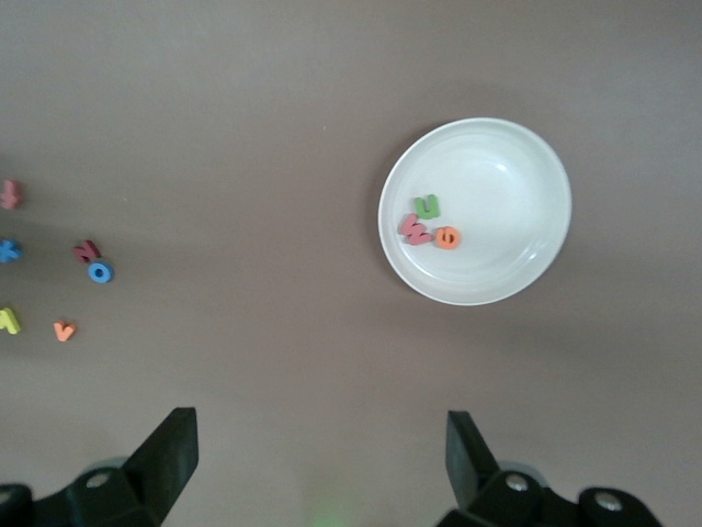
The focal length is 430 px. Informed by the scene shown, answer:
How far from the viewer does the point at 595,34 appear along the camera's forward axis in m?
0.406

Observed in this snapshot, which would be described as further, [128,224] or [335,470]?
[335,470]

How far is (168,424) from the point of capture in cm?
13.4

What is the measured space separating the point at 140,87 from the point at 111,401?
1.336 ft

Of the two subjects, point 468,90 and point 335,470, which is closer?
point 468,90

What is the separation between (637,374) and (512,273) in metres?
0.220

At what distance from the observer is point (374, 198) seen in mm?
466

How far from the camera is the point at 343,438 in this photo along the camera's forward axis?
572 mm

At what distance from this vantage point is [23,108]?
452 mm

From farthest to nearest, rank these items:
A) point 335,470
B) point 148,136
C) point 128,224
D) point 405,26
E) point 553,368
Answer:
point 335,470 → point 553,368 → point 128,224 → point 148,136 → point 405,26

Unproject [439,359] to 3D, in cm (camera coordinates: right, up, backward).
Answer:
(10.6, -11.7, -52.5)

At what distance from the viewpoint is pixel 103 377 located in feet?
1.833

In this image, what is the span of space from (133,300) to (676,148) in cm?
63.3

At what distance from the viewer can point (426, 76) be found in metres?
0.424

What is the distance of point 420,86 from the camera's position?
16.82 inches

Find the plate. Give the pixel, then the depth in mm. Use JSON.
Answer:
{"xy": [527, 166], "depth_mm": 438}

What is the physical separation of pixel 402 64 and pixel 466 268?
227 millimetres

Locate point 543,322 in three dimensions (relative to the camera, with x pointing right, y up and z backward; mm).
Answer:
(226, -68, -503)
